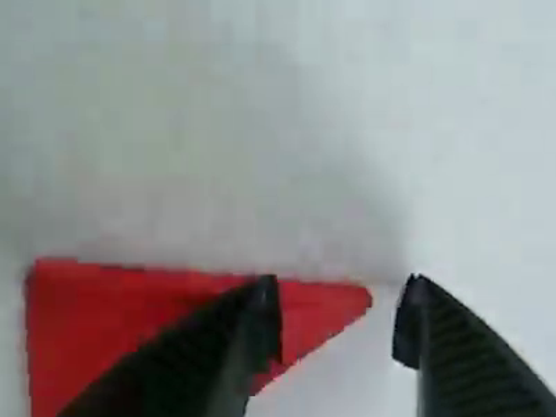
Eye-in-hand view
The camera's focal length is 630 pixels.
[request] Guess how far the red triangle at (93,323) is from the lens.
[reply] 13.9 cm
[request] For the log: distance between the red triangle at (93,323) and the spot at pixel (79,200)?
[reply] 2.7 cm
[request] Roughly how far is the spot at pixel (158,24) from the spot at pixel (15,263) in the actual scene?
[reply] 6.3 cm
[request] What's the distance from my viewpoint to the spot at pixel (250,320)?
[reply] 11.7 cm
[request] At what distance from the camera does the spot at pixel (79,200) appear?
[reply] 13.5 cm
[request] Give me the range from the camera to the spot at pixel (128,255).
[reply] 14.1 cm
